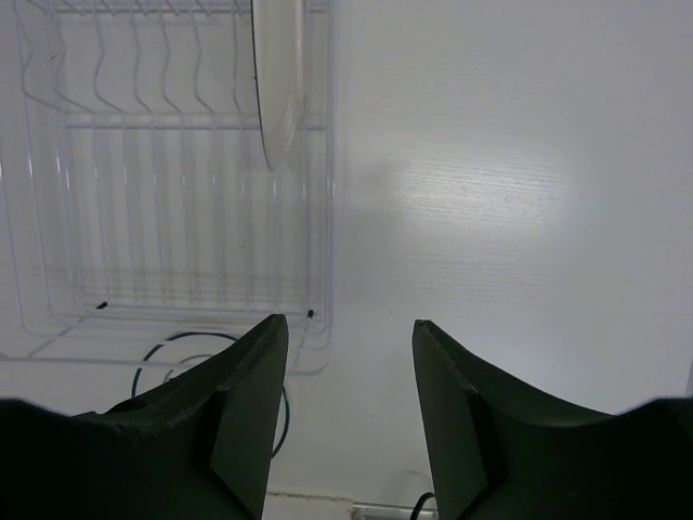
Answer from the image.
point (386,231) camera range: 442 mm
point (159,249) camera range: 458 mm
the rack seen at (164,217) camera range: 452 mm
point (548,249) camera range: 437 mm
